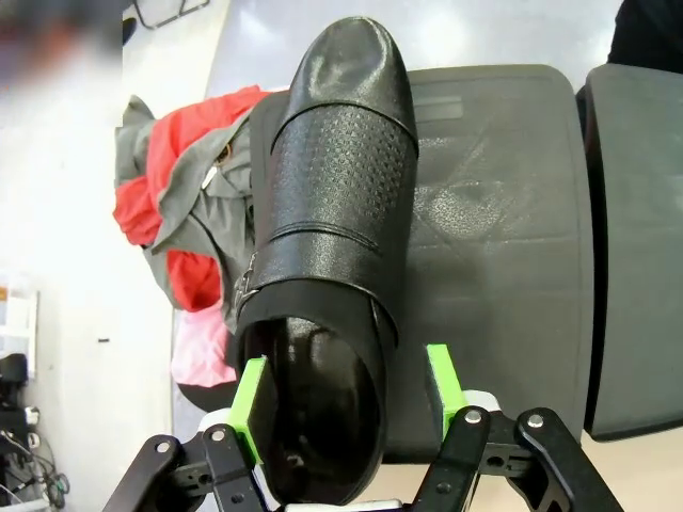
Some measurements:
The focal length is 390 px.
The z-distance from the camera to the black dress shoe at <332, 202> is 16.1 centimeters.
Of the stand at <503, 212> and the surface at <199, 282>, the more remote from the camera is the surface at <199, 282>.
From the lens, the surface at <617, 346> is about 20.0 centimeters away.
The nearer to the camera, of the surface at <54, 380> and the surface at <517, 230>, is the surface at <517, 230>.
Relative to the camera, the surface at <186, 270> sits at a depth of 69.1 centimeters.
